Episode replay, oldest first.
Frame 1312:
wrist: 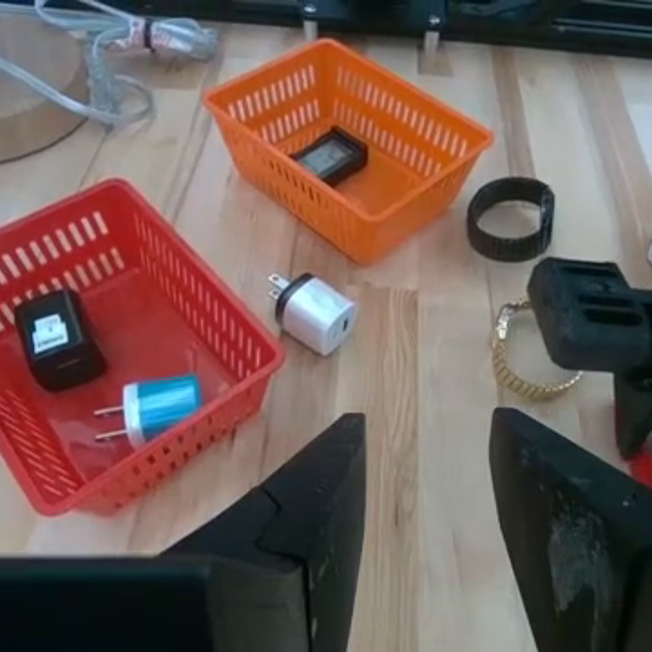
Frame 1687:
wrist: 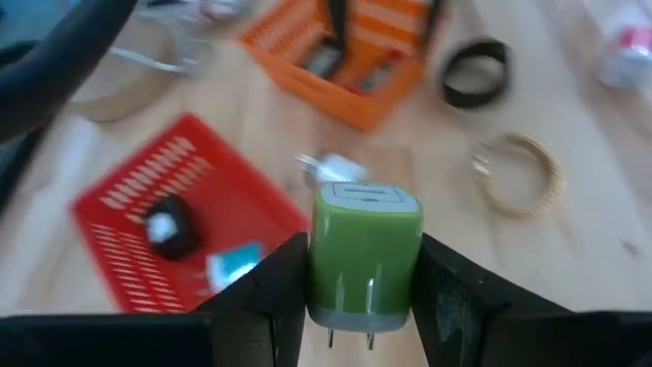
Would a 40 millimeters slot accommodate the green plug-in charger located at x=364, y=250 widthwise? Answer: yes
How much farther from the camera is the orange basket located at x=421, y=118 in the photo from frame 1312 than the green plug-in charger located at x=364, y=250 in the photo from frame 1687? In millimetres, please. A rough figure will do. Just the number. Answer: 304
